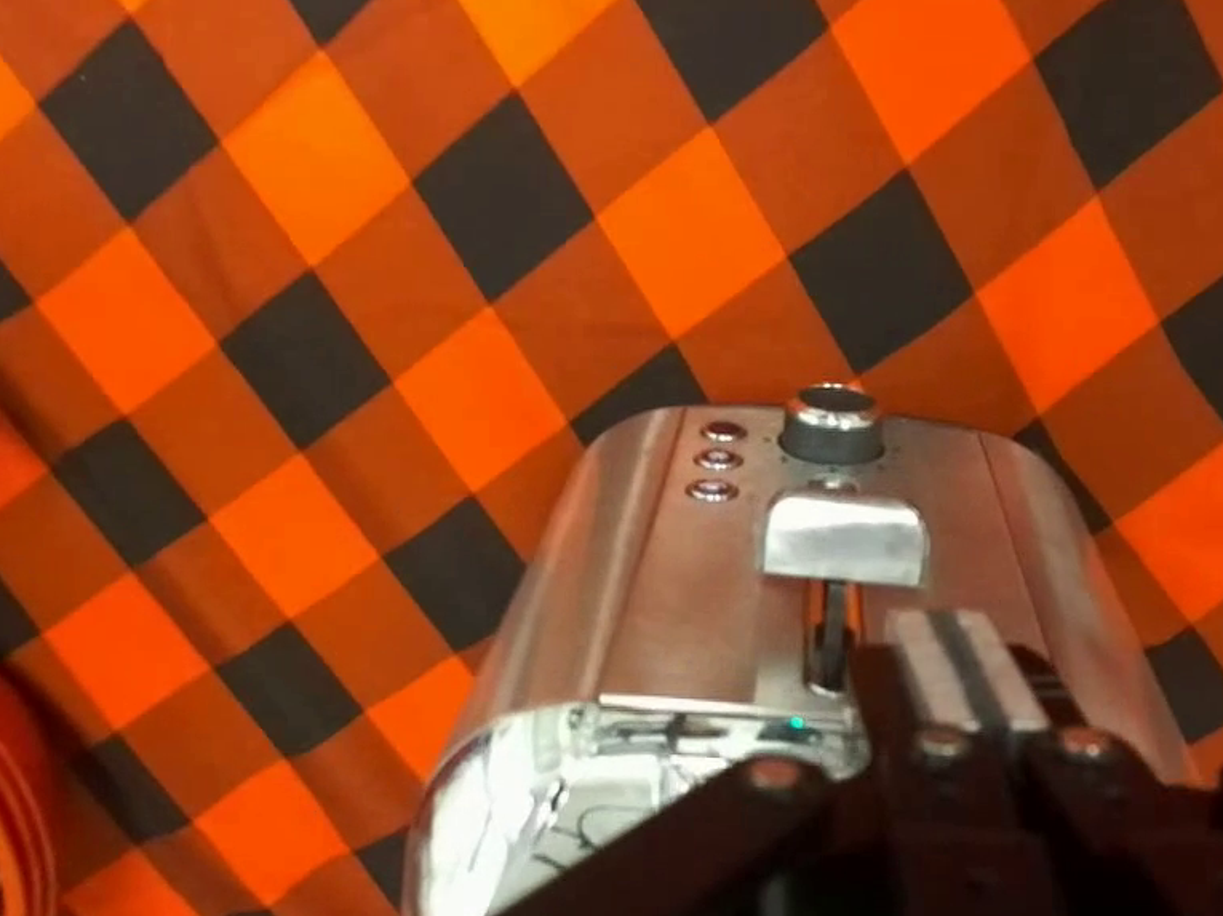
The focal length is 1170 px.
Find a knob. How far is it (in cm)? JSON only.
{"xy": [828, 435], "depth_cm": 28.0}
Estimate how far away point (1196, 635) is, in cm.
35.1
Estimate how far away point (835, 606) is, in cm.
20.4
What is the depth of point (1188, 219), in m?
0.31
